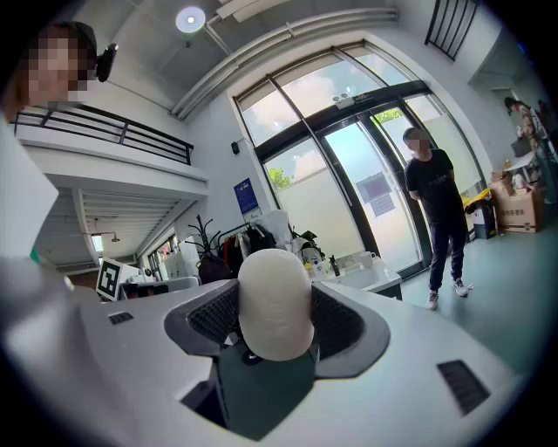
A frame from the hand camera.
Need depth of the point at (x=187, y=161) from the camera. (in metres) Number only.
2.155

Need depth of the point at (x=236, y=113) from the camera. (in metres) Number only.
1.999

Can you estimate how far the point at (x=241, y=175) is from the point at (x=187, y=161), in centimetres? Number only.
136.9

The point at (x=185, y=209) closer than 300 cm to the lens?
yes

